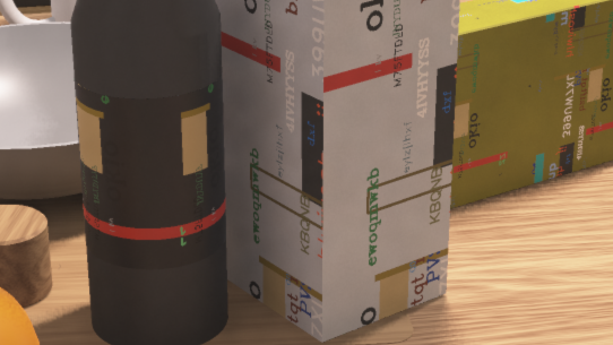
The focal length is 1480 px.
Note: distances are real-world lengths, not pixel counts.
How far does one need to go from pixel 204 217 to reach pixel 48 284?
0.327 ft

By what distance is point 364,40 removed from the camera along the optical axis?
58.3 centimetres

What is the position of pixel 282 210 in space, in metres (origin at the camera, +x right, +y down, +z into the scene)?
(-0.010, 0.016, 0.624)

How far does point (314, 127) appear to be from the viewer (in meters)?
0.589

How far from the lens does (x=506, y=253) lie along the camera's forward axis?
2.303 feet

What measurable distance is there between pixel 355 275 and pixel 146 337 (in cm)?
9.2

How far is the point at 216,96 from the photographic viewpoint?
0.591 meters

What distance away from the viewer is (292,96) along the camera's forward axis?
0.596 meters

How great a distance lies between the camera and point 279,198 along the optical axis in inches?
24.52

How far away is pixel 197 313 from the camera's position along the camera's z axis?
0.617 meters

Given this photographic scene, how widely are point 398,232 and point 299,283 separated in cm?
4.8

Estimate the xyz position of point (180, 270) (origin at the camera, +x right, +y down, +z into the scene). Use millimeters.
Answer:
(-52, 40, 605)

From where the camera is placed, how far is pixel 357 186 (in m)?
0.607

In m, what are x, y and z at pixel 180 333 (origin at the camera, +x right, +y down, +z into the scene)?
(-0.053, 0.067, 0.617)

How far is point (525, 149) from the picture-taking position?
0.759 meters
